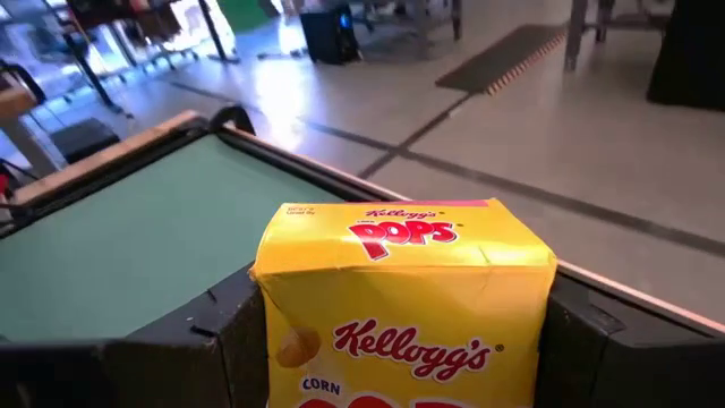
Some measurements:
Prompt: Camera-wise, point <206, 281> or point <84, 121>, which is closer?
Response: point <206, 281>

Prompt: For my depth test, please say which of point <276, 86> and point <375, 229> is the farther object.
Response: point <276, 86>

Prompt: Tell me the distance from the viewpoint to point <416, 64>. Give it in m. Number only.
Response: 2.9

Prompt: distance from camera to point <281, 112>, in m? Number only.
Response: 2.6

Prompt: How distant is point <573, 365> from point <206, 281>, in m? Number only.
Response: 0.3

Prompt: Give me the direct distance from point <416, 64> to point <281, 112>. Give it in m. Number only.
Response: 1.1

